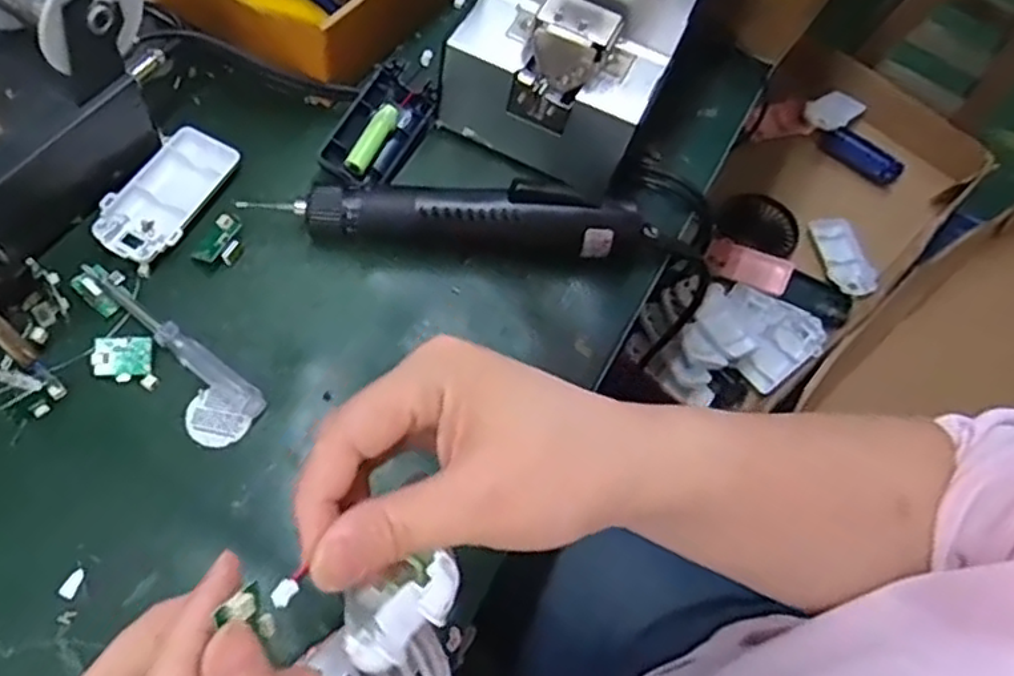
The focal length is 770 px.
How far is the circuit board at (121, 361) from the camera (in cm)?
41.7
